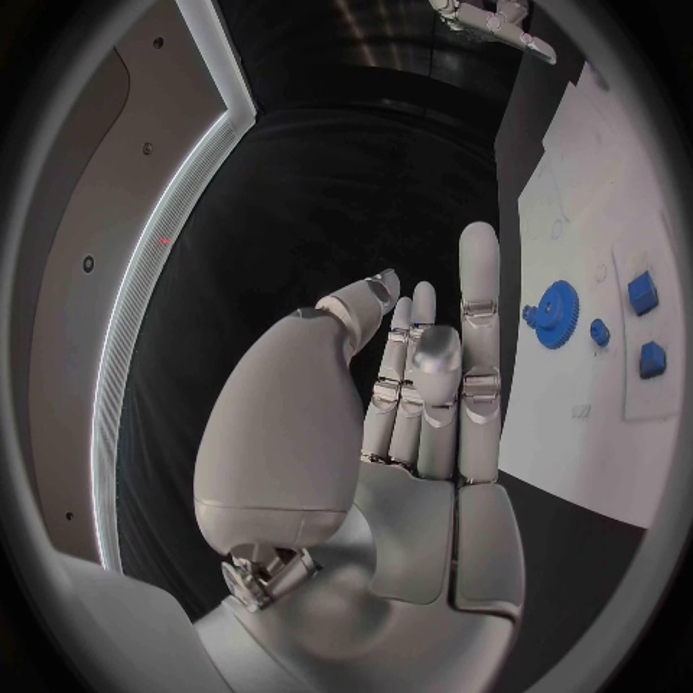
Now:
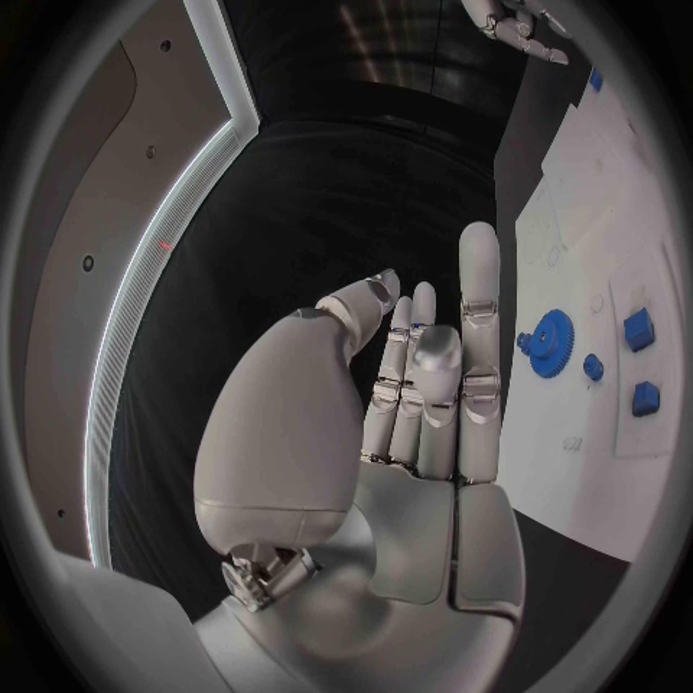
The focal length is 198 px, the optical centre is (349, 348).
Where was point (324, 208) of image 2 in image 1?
[324, 195]
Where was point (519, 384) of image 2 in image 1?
[524, 357]
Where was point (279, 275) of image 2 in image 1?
[280, 263]
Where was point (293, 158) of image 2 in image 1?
[291, 147]
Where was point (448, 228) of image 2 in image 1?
[449, 213]
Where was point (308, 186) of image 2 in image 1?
[307, 174]
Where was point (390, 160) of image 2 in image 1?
[389, 146]
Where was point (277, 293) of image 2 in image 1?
[280, 281]
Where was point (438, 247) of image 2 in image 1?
[439, 230]
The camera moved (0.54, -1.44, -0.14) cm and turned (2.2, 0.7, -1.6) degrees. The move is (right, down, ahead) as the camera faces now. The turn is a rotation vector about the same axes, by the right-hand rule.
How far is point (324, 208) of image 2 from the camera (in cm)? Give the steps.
Match in image 1: (324, 195)
Lens distortion: too large to triangulate
Depth by eye ≈ 69.2 cm
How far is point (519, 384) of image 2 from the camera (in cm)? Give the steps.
Match in image 1: (524, 357)
Lens distortion: too large to triangulate
Depth by eye ≈ 21.2 cm
